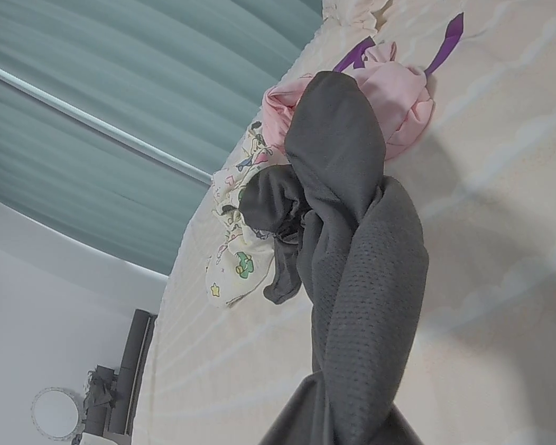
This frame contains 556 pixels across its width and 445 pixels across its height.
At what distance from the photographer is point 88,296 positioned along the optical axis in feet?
8.28

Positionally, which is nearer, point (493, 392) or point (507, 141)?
point (493, 392)

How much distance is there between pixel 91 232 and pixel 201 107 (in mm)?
1872

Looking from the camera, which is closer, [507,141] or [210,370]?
[507,141]

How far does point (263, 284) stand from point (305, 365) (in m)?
0.17

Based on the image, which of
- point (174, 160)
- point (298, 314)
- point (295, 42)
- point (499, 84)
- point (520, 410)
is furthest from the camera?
point (174, 160)

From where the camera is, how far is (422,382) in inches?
5.16

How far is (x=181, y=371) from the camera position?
2.088 ft

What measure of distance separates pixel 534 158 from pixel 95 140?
90.95 inches

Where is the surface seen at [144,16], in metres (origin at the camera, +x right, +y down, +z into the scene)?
(-0.759, -1.082, 1.224)

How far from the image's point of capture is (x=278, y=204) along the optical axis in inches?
12.18

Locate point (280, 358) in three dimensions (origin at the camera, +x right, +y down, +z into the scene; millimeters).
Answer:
(-1, 144, 274)

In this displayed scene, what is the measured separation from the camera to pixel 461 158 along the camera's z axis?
169 millimetres

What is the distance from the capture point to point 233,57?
1.39m

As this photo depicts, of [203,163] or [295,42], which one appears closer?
[295,42]

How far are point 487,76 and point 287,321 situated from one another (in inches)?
12.09

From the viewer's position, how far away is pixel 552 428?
6.1 centimetres

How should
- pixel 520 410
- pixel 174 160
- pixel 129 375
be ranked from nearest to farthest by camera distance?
pixel 520 410
pixel 174 160
pixel 129 375

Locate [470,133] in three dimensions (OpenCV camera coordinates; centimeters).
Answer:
(14.1, -6.9, 16.8)

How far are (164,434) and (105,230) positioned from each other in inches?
95.59

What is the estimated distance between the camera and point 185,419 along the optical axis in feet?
1.59

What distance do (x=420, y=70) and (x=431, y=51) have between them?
0.05 m

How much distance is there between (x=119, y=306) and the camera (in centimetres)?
264.3
